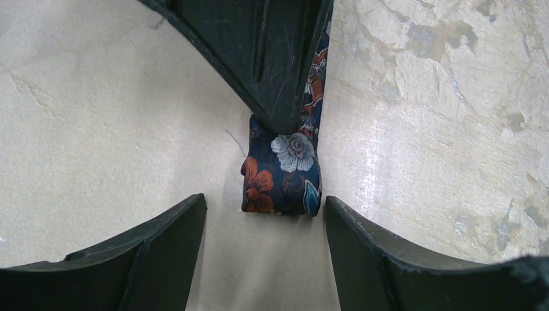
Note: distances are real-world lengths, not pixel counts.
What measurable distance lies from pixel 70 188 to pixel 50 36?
0.10 m

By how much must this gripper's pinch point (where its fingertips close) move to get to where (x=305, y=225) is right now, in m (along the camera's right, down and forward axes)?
(0.022, 0.013, 0.005)

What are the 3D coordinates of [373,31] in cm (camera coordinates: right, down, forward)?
(6.2, -8.1, 18.1)

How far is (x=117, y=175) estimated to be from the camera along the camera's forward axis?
0.15m

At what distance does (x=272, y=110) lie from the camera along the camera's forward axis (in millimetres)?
127

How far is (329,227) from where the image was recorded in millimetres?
137

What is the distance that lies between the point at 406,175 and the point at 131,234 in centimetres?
14.3

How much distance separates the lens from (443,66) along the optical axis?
178 mm

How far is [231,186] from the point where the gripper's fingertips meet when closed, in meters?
0.02

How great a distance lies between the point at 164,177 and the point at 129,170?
0.02 meters

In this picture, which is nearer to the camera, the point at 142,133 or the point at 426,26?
the point at 142,133

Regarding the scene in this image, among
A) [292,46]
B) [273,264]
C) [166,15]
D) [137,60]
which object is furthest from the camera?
[137,60]

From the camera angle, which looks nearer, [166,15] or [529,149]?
[166,15]

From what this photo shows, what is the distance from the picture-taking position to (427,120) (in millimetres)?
170

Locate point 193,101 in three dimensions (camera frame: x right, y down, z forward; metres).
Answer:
(-0.050, -0.033, 0.165)

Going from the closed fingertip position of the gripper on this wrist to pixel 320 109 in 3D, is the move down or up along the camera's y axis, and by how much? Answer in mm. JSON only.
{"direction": "up", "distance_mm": 50}

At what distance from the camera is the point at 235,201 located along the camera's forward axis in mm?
155

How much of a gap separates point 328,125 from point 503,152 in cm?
10.8

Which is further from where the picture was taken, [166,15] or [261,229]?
[261,229]

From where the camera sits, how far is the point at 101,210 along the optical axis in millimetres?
150

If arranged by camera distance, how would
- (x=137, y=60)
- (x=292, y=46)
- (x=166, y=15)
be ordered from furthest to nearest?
1. (x=137, y=60)
2. (x=292, y=46)
3. (x=166, y=15)

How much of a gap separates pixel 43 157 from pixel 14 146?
17mm

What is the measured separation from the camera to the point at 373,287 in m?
0.08

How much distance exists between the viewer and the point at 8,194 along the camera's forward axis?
0.491 feet

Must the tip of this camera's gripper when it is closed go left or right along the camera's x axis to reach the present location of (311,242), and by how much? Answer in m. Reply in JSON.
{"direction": "right", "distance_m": 0.025}

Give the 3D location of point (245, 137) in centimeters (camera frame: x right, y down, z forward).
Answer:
(-1.9, -1.1, 16.2)

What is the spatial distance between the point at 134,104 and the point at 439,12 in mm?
205
